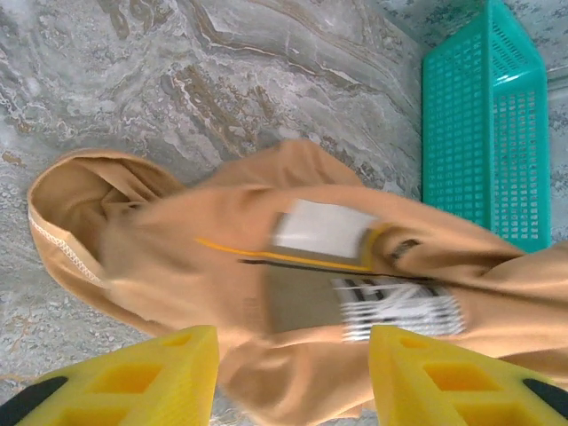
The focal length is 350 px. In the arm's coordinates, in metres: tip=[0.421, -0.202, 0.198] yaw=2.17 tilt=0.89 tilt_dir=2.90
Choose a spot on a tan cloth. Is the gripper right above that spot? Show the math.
Tan cloth: pixel (166, 256)
Going straight down, the gripper lands at: (133, 296)
Gap right in the image ≈ 0.015 m
Gap up in the image ≈ 0.021 m
Image right, in the arm's axes = (cos(yaw), sin(yaw)) = (cos(2.17), sin(2.17)) = (-0.564, 0.826)
Image up, in the arm's axes = (-sin(yaw), cos(yaw)) = (-0.826, -0.564)
Move = gap right · image right + gap up · image up = 0.015 · (-0.564, 0.826) + 0.021 · (-0.826, -0.564) = (-0.026, 0.001) m
Target = tip + move = (0.421, -0.202) + (-0.026, 0.001) = (0.395, -0.201) m
Distance to move = √((-0.026)² + 0.001²) = 0.026 m
Lined up (within 0.02 m)? 0.026 ≥ 0.02, so no
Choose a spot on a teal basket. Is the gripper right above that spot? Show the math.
Teal basket: pixel (485, 163)
Going straight down, the gripper lands at: (133, 296)
Gap right in the image ≈ 0.371 m
Gap up in the image ≈ 0.122 m
Image right, in the arm's axes = (cos(yaw), sin(yaw)) = (cos(2.17), sin(2.17)) = (-0.564, 0.826)
Image up, in the arm's axes = (-sin(yaw), cos(yaw)) = (-0.826, -0.564)
Move = gap right · image right + gap up · image up = 0.371 · (-0.564, 0.826) + 0.122 · (-0.826, -0.564) = (-0.310, 0.238) m
Target = tip + move = (0.421, -0.202) + (-0.310, 0.238) = (0.111, 0.036) m
Distance to move = √((-0.310)² + 0.238²) = 0.391 m
Lined up (within 0.02 m)? 0.391 ≥ 0.02, so no
